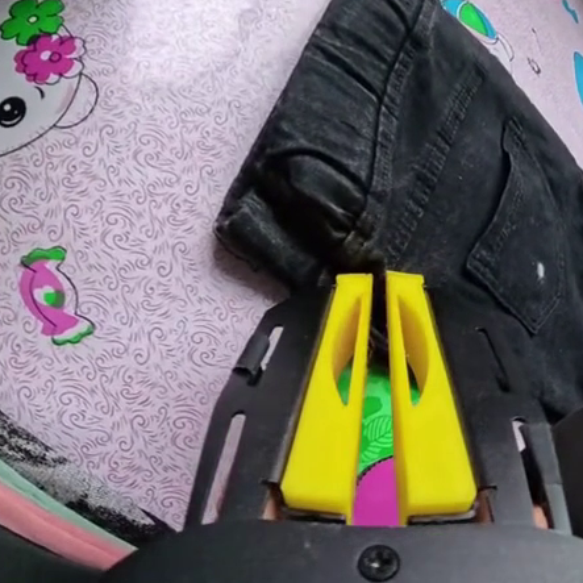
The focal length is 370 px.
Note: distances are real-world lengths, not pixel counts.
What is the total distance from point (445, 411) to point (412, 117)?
0.709 ft

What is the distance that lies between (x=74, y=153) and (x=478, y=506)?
22.6 centimetres

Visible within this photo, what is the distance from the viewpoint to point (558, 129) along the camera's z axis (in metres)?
0.37

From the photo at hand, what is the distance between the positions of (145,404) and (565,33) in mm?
781

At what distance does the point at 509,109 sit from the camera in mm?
262

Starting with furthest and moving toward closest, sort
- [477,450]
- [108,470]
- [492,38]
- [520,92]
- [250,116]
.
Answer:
[492,38] > [520,92] > [250,116] > [108,470] > [477,450]

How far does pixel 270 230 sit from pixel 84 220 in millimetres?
100

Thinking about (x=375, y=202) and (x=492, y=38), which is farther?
(x=492, y=38)

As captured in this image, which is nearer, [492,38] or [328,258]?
[328,258]

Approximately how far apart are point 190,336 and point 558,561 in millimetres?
189

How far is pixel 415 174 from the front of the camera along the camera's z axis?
22.9 centimetres

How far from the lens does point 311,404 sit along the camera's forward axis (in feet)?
0.26

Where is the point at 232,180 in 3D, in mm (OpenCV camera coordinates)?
(-36, -64, 214)

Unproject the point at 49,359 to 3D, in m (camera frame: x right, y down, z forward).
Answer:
(-0.125, 0.034, 0.171)

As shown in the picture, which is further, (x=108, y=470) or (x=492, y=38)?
(x=492, y=38)

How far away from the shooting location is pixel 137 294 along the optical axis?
0.627 ft

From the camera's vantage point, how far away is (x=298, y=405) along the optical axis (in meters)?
0.08

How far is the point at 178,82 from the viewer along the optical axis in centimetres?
20.2

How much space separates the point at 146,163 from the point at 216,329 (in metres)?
0.10

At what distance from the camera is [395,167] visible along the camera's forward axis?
0.733 feet

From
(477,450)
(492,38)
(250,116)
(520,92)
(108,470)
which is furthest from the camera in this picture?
(492,38)

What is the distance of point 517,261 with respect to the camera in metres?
0.27

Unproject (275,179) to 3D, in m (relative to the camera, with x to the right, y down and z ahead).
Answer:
(-0.010, -0.059, 0.194)
